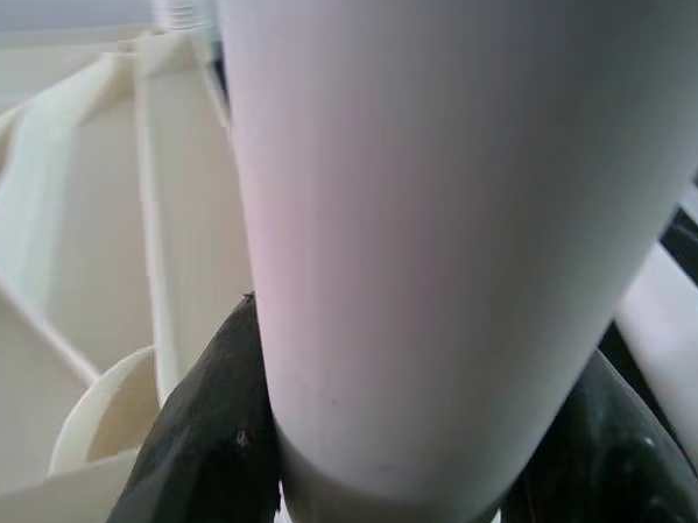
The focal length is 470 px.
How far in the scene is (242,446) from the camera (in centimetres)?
5.8

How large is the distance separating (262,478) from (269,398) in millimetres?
10

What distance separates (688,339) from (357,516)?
0.374ft

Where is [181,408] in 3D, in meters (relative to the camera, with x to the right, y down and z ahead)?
(-0.022, 0.019, 0.061)

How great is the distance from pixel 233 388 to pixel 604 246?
47 mm

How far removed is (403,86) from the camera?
0.040 meters

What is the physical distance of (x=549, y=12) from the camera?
0.037 meters

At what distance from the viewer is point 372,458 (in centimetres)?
5.5

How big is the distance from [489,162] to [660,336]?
0.405ft

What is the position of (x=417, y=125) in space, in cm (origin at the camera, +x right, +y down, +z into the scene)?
(0.6, -1.2, 4.1)

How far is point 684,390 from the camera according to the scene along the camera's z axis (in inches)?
4.82

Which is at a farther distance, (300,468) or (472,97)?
(300,468)

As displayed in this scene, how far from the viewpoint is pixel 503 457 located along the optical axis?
57mm

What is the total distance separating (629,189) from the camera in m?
0.046

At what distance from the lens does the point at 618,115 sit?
0.041 meters

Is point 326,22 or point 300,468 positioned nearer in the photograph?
point 326,22

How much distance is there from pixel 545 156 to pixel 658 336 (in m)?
0.121

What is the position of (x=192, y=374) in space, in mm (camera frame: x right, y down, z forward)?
(-22, 16, 67)

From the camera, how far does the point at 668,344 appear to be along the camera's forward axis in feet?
0.433

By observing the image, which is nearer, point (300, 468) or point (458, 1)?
point (458, 1)
